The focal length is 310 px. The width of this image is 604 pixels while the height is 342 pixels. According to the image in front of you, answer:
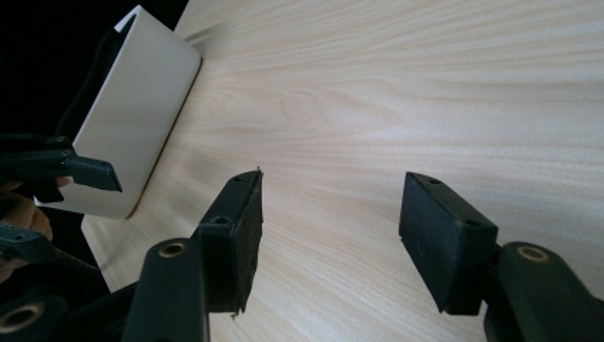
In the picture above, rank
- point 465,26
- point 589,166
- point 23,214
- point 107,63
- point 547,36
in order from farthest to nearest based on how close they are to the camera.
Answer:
point 107,63
point 23,214
point 465,26
point 547,36
point 589,166

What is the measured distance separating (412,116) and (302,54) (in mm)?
138

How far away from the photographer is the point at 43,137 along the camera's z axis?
254 mm

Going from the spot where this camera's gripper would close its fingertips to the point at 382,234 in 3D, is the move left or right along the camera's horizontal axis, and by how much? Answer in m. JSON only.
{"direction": "right", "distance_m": 0.033}

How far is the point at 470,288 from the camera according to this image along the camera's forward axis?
7.1 centimetres

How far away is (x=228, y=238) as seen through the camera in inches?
2.72

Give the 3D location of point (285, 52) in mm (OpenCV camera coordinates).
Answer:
(-15, -113, 293)

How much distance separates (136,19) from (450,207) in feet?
1.384

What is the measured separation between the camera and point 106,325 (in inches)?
2.40

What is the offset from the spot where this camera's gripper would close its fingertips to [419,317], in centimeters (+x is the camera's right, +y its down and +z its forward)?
(4.2, 5.6, 2.0)

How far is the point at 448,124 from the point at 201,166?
0.817 ft

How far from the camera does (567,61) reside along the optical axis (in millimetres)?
129

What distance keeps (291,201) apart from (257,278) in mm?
57

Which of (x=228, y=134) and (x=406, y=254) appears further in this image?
(x=228, y=134)

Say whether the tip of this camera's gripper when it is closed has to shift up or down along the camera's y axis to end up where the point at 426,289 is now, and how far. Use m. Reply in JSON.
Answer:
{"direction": "down", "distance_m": 0.045}

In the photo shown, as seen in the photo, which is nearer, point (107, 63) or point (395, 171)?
point (395, 171)

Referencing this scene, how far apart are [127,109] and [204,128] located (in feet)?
0.342

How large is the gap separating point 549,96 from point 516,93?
1.2 centimetres

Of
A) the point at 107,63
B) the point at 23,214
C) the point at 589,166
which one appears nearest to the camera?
the point at 589,166

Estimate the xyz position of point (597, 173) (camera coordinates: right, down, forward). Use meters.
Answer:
(0.106, 0.001, 0.110)

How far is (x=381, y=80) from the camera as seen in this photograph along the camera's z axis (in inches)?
7.78

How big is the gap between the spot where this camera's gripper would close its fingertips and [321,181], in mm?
90

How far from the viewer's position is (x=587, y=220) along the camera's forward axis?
0.107 meters

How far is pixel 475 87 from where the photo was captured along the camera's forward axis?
153mm

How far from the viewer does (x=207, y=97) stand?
1.265 ft

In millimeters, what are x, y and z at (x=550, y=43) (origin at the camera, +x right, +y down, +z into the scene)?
(110, -57, 136)

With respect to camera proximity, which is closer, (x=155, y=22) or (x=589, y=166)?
(x=589, y=166)
